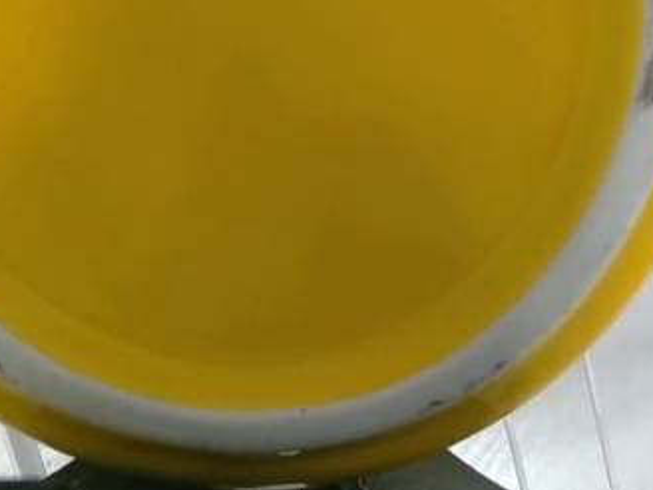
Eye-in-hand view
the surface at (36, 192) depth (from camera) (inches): 2.9
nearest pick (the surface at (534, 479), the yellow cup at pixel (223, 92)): yellow cup at pixel (223, 92)
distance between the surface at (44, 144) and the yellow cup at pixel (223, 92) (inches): 0.7
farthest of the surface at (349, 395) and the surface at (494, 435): surface at (494, 435)
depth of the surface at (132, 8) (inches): 2.8
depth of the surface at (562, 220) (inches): 2.9
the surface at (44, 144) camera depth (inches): 2.9
